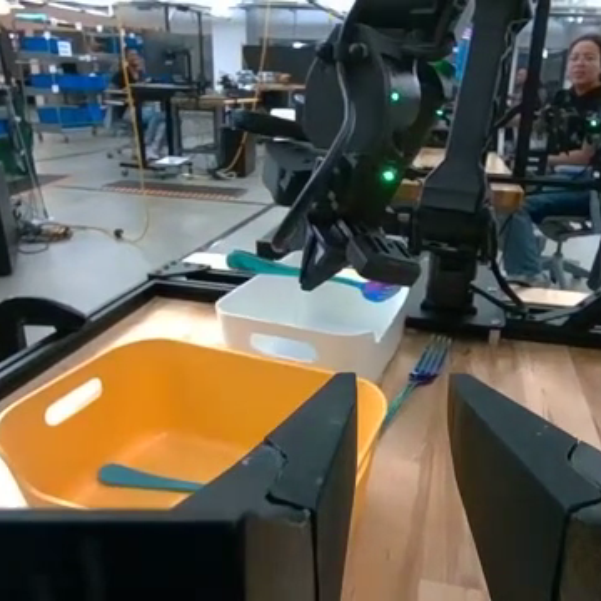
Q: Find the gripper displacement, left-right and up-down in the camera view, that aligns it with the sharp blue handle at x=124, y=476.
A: Relative to where the gripper currently aims, the sharp blue handle at x=124, y=476 lies 6.8 inches left and 7.1 inches down.
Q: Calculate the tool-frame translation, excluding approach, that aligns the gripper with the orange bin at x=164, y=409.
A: The in-plane displacement from the gripper axis to the orange bin at x=164, y=409 amounts to 6.2 inches left and 6.3 inches down.
